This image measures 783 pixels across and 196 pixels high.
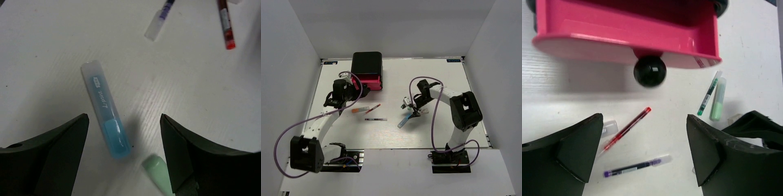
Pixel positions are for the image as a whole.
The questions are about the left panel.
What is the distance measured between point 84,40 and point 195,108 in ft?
0.557

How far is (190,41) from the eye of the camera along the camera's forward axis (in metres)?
0.223

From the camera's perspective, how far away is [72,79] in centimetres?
19.6

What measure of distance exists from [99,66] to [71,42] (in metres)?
0.046

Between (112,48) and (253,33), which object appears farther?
(253,33)

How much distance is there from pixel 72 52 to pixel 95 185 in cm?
16.3

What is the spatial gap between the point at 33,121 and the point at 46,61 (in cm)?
7.3

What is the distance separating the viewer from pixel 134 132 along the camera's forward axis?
0.651 feet

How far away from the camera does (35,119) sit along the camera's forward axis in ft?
0.608

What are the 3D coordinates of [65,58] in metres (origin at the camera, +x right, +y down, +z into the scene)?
(-0.081, -0.051, 0.198)

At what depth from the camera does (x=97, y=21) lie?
20.8 cm

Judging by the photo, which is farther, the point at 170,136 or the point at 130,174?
the point at 130,174

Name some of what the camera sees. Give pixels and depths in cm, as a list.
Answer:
- translucent light blue marker [104,122]: 18.5 cm
- mint green marker [159,176]: 18.4 cm

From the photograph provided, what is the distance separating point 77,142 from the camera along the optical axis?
0.390ft

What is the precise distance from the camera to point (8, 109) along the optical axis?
0.183 metres

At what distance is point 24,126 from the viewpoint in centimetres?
18.3

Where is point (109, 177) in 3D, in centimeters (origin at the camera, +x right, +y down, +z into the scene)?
(-2.6, 9.1, 18.9)

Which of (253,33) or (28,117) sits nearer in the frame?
(28,117)
